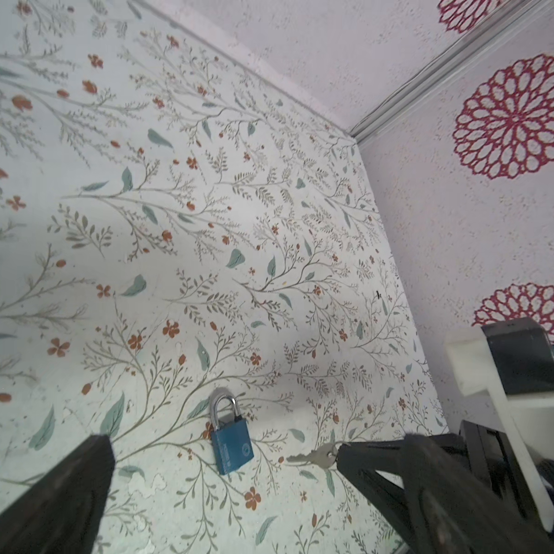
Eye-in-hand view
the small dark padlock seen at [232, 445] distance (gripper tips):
0.21 m
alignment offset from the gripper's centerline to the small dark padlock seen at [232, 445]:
0.02 m to the left; 0.17 m down
